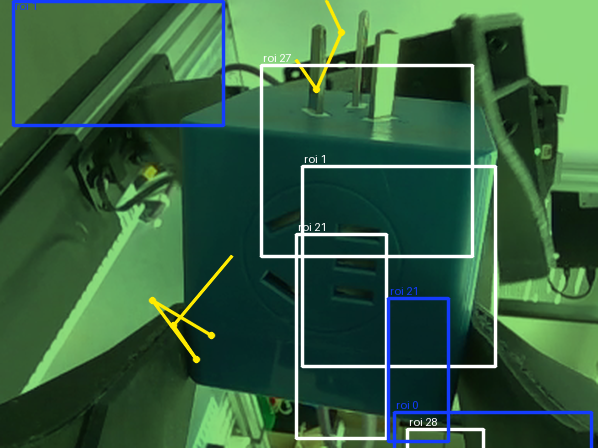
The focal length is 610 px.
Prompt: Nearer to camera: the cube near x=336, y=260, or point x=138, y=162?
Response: The cube near x=336, y=260.

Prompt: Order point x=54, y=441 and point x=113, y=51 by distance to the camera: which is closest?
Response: Point x=54, y=441.

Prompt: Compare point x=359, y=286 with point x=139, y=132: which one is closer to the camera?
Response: Point x=359, y=286.

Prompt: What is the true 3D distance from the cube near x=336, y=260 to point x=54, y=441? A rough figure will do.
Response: 0.06 m.

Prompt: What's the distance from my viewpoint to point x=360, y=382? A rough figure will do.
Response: 0.12 m.

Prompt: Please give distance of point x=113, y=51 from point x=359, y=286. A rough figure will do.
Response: 0.53 m.

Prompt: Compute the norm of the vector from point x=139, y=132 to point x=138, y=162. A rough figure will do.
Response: 0.04 m.

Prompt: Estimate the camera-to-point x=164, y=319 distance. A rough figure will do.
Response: 0.13 m.

